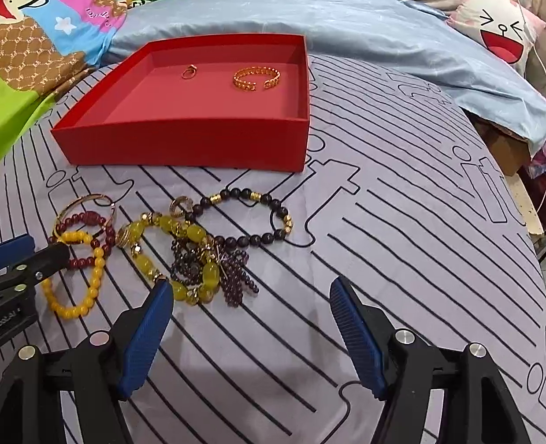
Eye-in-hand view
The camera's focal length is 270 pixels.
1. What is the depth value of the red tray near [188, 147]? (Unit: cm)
20.5 centimeters.
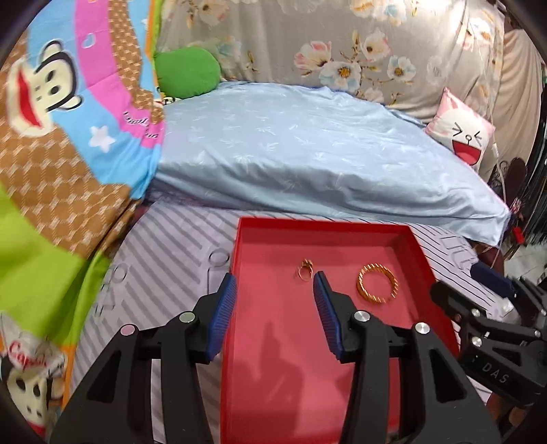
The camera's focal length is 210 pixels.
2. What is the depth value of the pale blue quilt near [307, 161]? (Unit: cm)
38.4 centimeters.
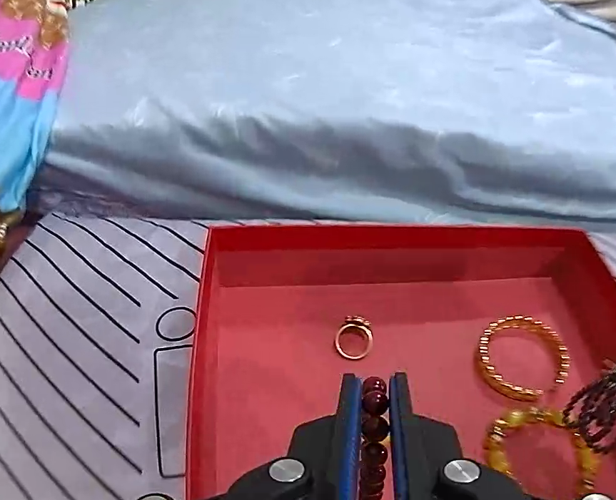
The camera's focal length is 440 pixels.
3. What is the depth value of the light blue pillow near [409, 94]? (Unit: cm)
40.0 centimeters.
